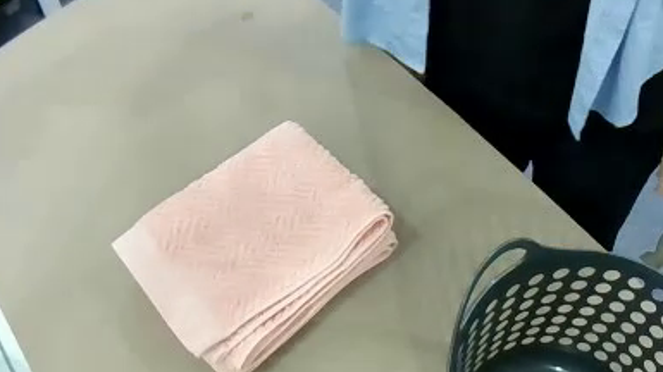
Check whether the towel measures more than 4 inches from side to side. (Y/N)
Y

